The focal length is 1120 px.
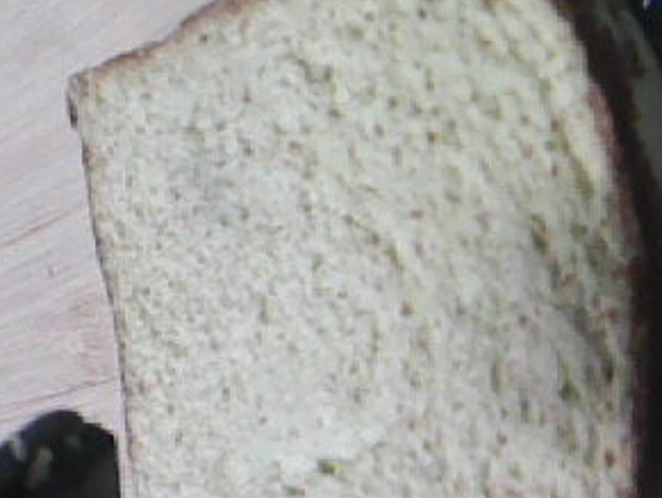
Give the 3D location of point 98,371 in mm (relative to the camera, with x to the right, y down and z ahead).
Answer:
(-59, 31, 301)

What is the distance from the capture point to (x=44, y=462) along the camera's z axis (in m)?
0.10

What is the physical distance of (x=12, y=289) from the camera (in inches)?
13.29

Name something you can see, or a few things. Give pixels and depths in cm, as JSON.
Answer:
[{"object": "bread", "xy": [371, 276], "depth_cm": 18.3}]

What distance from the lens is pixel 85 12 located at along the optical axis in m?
0.29

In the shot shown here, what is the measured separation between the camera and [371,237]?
182 mm

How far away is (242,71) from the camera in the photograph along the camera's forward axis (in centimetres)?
20.5

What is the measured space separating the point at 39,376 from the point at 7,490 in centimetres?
23.4

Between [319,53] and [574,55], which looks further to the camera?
[319,53]

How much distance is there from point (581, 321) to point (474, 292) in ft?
0.07

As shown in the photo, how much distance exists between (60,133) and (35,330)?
0.06 m

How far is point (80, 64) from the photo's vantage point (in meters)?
0.29

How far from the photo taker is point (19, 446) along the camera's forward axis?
0.358ft

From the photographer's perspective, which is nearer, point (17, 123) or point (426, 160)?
point (426, 160)

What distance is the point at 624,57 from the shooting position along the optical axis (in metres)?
0.15

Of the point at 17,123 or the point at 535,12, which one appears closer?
the point at 535,12

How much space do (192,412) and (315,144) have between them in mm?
69

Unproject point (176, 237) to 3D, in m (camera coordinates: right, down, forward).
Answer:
(-0.031, -0.002, 0.231)
